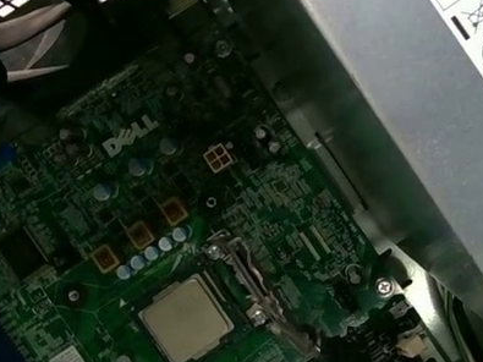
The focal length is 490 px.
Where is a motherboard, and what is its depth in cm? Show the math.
Pixel: (165, 252)
Endpoints: (15, 348), (312, 156)
Apparent span = √((312 - 15)² + (348 - 156)²) = 354 px
Physical span ≈ 16.1 cm
Depth = focal length × physical span / apparent span = 490 × 16.1 / 354 = 22.3 cm
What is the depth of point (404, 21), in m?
0.084
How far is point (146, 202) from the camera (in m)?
0.221
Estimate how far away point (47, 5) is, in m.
0.161
